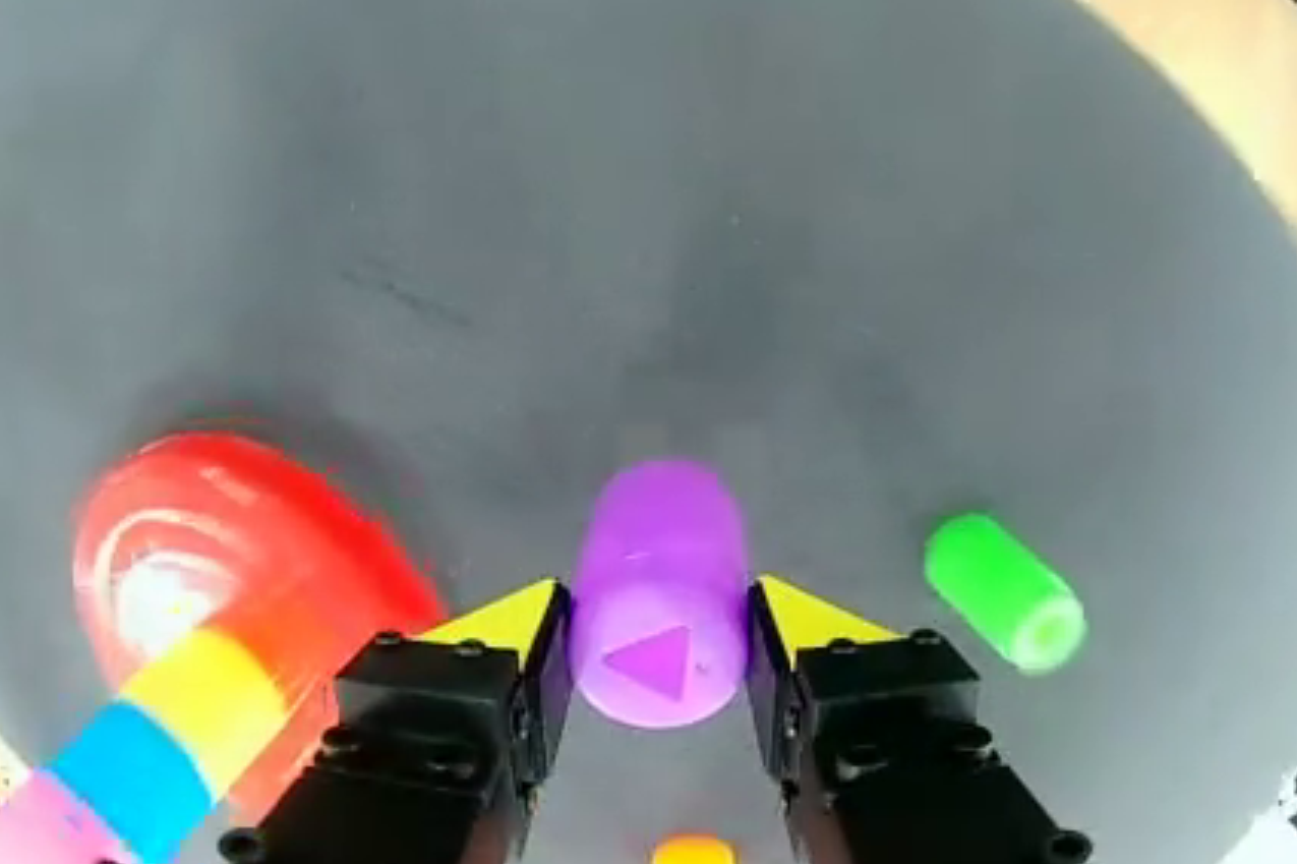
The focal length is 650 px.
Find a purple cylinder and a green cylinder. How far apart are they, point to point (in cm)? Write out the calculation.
Purple cylinder: pixel (660, 572), depth ≈ 10.1 cm
Green cylinder: pixel (999, 587), depth ≈ 14.7 cm
Difference in the image plane ≈ 9.0 cm
Depth difference = 14.7 - 10.1 = 4.6 cm
Distance = √(difference in the image plane² + depth difference²) = √(9.0² + 4.6²) = 10.1 cm
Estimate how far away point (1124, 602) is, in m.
0.19
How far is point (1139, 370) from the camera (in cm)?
17.8
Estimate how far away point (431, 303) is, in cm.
17.2
